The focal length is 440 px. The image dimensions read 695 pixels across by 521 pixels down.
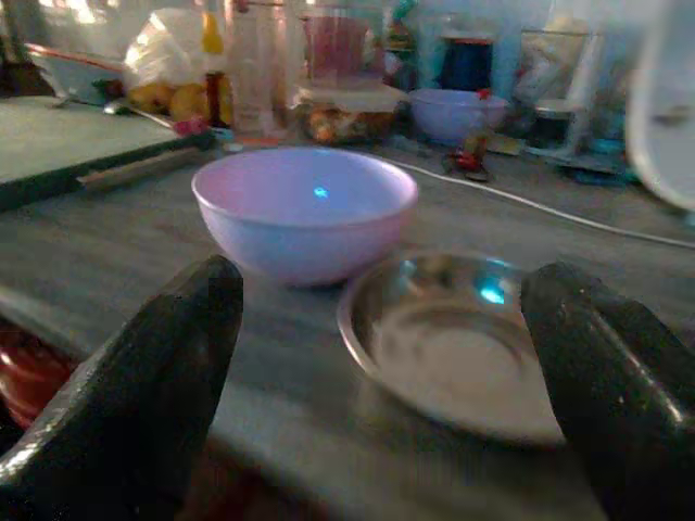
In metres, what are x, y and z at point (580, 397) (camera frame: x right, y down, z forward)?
(0.040, 0.024, 0.075)

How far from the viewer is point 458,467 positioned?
0.574 feet

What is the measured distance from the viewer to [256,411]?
19.8cm

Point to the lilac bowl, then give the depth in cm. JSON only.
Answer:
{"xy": [304, 212], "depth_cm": 36.3}

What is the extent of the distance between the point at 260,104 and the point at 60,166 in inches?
9.95

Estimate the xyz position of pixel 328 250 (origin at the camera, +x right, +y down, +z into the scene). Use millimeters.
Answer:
(-11, -3, 250)

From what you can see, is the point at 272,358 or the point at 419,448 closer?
the point at 419,448

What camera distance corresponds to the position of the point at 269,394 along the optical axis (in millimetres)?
207

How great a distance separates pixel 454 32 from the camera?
0.69m

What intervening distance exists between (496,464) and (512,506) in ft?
0.06

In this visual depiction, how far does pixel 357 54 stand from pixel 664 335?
623 millimetres

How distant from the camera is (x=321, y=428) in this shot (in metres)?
0.19

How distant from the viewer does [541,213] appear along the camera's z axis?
1.382ft

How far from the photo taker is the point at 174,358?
2.59 inches

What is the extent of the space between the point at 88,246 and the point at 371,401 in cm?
25.1

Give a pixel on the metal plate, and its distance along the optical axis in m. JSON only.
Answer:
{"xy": [457, 341], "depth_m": 0.238}

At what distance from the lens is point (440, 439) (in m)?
0.19

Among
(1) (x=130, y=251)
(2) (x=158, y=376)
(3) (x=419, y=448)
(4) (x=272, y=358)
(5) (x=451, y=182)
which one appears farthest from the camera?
(5) (x=451, y=182)

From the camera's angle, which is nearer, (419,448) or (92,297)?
(419,448)
